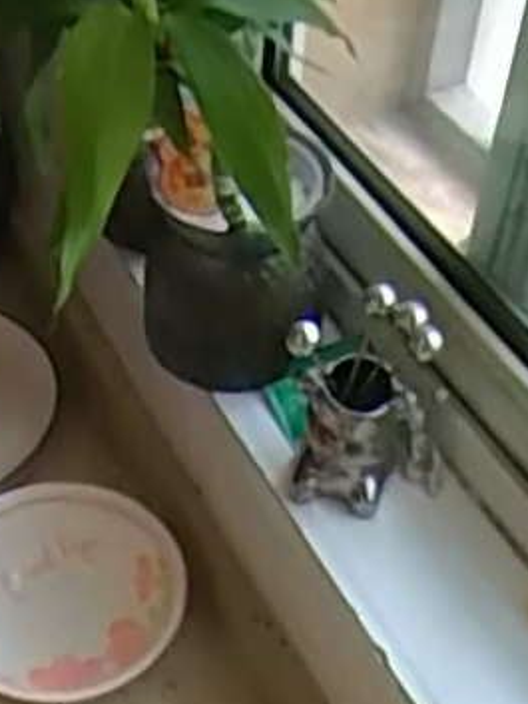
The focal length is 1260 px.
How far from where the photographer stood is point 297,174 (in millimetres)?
686

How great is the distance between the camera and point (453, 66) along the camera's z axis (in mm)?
960

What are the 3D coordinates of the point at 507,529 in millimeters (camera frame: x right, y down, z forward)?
(130, 95, 684)

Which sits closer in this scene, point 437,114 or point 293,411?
point 293,411

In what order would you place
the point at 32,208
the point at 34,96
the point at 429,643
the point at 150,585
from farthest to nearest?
the point at 32,208, the point at 150,585, the point at 429,643, the point at 34,96

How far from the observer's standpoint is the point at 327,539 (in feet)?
2.21

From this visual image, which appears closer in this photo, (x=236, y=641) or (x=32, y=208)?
(x=236, y=641)

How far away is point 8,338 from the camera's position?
89.8 cm

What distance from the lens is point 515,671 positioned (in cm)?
62.5

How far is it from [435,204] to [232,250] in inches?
10.80

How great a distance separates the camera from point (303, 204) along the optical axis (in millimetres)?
694

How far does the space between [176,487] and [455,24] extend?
15.53 inches

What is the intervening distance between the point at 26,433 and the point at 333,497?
29.0cm

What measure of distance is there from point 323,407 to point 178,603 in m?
0.18

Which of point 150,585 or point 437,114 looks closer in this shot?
point 150,585

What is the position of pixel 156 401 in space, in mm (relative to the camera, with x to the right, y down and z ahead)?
(-72, 33, 841)

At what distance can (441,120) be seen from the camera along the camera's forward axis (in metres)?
0.99

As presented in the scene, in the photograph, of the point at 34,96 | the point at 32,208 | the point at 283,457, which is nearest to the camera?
the point at 34,96

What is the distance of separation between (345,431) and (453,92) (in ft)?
1.37

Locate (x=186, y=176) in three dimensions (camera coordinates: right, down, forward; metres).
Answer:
(-0.042, -0.093, 0.672)

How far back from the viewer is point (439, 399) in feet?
2.17

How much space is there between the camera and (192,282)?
0.71m

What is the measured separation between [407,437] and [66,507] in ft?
0.79
